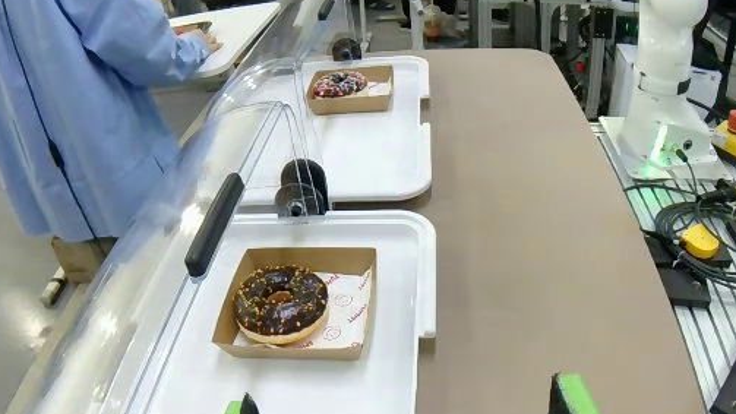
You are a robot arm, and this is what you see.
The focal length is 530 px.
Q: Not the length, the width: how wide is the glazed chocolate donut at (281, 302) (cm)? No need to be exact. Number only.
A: 9
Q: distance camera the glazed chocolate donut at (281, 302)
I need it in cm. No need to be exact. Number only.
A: 51
